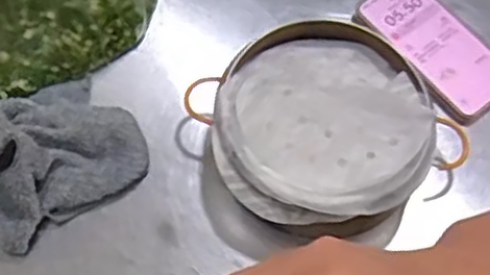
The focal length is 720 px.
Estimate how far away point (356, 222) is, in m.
0.535
